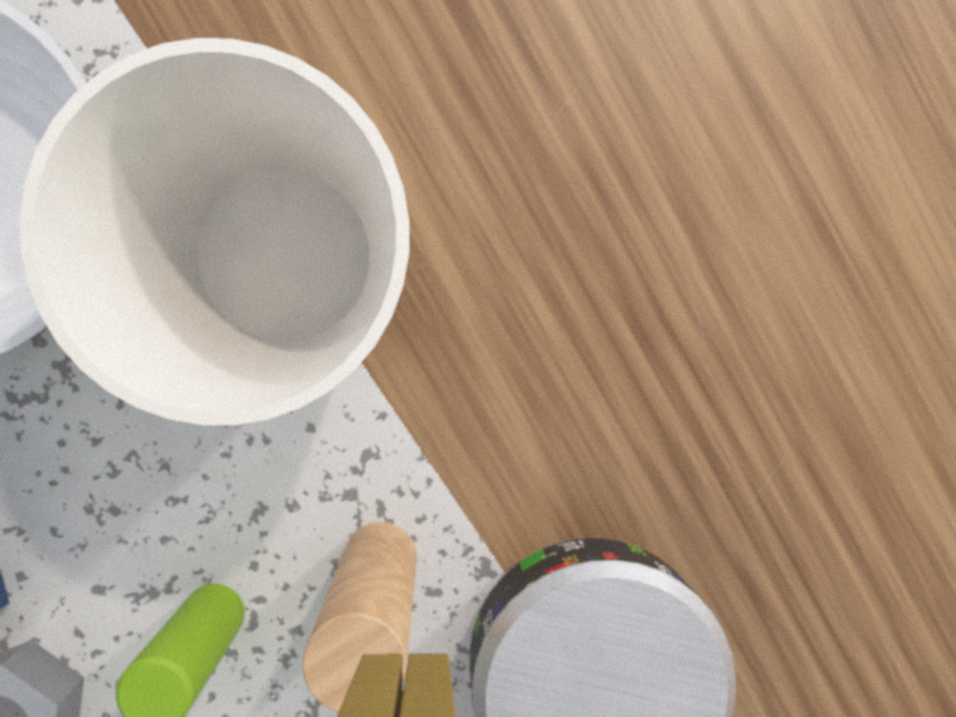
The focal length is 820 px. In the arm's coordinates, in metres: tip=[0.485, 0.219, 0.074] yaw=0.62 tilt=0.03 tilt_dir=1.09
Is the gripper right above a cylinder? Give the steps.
Cylinder: pixel (363, 610)
Going straight down, the gripper lands at: (422, 514)
Gap right in the image ≈ -0.013 m
Gap up in the image ≈ -0.003 m
Image right, in the arm's axes = (cos(yaw), sin(yaw)) = (cos(0.62), sin(0.62)) = (0.814, 0.581)
Image up, in the arm's axes = (-sin(yaw), cos(yaw)) = (-0.581, 0.814)
Move = gap right · image right + gap up · image up = -0.013 · (0.814, 0.581) + (-0.003) · (-0.581, 0.814) = (-0.009, -0.010) m
Target = tip + move = (0.485, 0.219) + (-0.009, -0.010) = (0.476, 0.209) m
Length of the move = √((-0.009)² + (-0.010)²) = 0.013 m
Lined up (within 0.02 m)? 0.013 < 0.02, so yes
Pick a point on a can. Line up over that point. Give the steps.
Can: pixel (598, 639)
Going straight down, the gripper lands at: (422, 514)
Gap right in the image ≈ 0.056 m
Gap up in the image ≈ -0.032 m
Image right, in the arm's axes = (cos(yaw), sin(yaw)) = (cos(0.62), sin(0.62)) = (0.814, 0.581)
Image up, in the arm's axes = (-sin(yaw), cos(yaw)) = (-0.581, 0.814)
Move = gap right · image right + gap up · image up = 0.056 · (0.814, 0.581) + (-0.032) · (-0.581, 0.814) = (0.064, 0.006) m
Target = tip + move = (0.485, 0.219) + (0.064, 0.006) = (0.549, 0.225) m
Length of the move = √(0.064² + 0.006²) = 0.064 m
Already lined up (within 0.02 m)? 0.064 ≥ 0.02, so no
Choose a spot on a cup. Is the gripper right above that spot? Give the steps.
Cup: pixel (214, 231)
Going straight down, the gripper lands at: (422, 514)
Gap right in the image ≈ -0.068 m
Gap up in the image ≈ 0.097 m
Image right, in the arm's axes = (cos(yaw), sin(yaw)) = (cos(0.62), sin(0.62)) = (0.814, 0.581)
Image up, in the arm's axes = (-sin(yaw), cos(yaw)) = (-0.581, 0.814)
Move = gap right · image right + gap up · image up = -0.068 · (0.814, 0.581) + 0.097 · (-0.581, 0.814) = (-0.112, 0.039) m
Target = tip + move = (0.485, 0.219) + (-0.112, 0.039) = (0.373, 0.258) m
Length of the move = √((-0.112)² + 0.039²) = 0.119 m
Lined up (within 0.02 m)? 0.119 ≥ 0.02, so no
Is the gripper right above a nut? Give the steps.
Nut: pixel (40, 681)
Going straight down, the gripper lands at: (422, 514)
Gap right in the image ≈ -0.124 m
Gap up in the image ≈ -0.050 m
Image right, in the arm's axes = (cos(yaw), sin(yaw)) = (cos(0.62), sin(0.62)) = (0.814, 0.581)
Image up, in the arm's axes = (-sin(yaw), cos(yaw)) = (-0.581, 0.814)
Move = gap right · image right + gap up · image up = -0.124 · (0.814, 0.581) + (-0.050) · (-0.581, 0.814) = (-0.072, -0.113) m
Target = tip + move = (0.485, 0.219) + (-0.072, -0.113) = (0.413, 0.106) m
Length of the move = √((-0.072)² + (-0.113)²) = 0.134 m
Lined up (within 0.02 m)? 0.134 ≥ 0.02, so no
